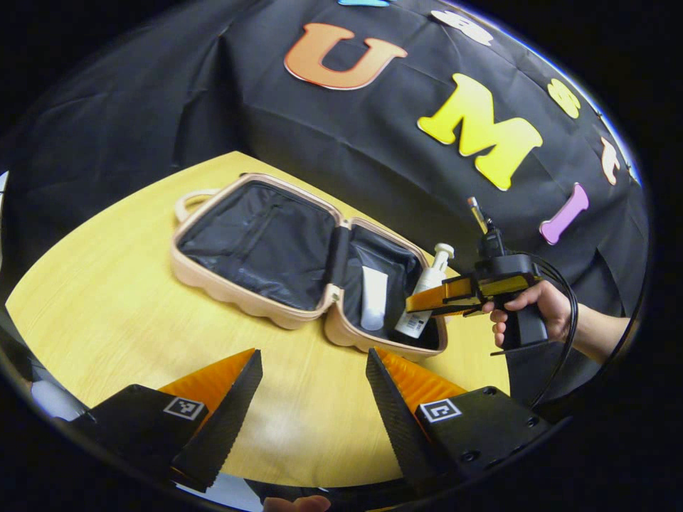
Operator: Distance of the suitcase located at (x=302, y=274) from the lens?
(A) 0.082 m
(B) 0.161 m
(C) 0.314 m
(D) 0.613 m
Robot: (C) 0.314 m
Operator: Can you estimate how far the white tube located at (x=374, y=299) is from the suitcase located at (x=302, y=274)?
(A) 0.330 m
(B) 0.154 m
Robot: (B) 0.154 m
Operator: Depth of the white pump bottle located at (x=431, y=277) from the viewer?
(A) 0.178 m
(B) 0.093 m
(C) 0.338 m
(D) 0.645 m
Robot: (C) 0.338 m
